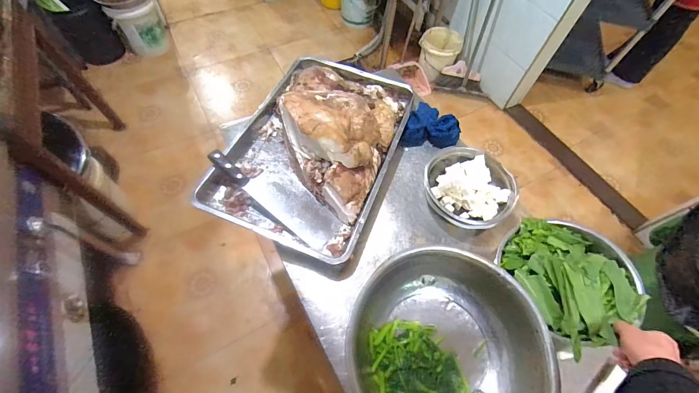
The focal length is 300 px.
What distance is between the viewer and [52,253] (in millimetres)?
855

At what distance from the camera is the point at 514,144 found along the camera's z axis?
1.830 m

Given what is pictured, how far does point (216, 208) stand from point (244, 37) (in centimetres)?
188.5

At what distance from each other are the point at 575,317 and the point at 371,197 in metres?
0.442

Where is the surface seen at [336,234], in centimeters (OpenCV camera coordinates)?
(-3.0, 8.8, 69.9)

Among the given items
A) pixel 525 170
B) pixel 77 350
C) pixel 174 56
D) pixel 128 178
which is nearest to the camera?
pixel 77 350

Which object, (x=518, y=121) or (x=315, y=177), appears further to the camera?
(x=518, y=121)

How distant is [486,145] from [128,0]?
8.392 ft

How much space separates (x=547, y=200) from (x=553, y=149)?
0.378 metres

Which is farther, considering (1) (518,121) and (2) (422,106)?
(1) (518,121)

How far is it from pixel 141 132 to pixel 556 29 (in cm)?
238.1

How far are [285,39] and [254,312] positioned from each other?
6.299 ft

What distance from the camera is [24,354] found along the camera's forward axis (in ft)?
2.158

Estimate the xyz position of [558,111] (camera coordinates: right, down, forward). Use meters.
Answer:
(1.338, -0.548, 1.948)

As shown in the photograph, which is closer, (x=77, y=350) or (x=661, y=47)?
(x=77, y=350)

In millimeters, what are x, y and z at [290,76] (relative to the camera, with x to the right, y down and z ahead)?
(-177, -362, 918)

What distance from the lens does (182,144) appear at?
1690 mm

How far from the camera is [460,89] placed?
2.062 metres

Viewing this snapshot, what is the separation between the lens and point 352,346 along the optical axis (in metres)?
0.506

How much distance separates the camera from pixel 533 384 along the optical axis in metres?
0.503

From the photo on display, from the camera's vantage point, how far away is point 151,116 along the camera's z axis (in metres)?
1.897

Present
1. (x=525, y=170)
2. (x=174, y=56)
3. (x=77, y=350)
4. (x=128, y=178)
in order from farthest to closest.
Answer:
(x=174, y=56), (x=525, y=170), (x=128, y=178), (x=77, y=350)

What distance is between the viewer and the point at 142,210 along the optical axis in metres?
1.538
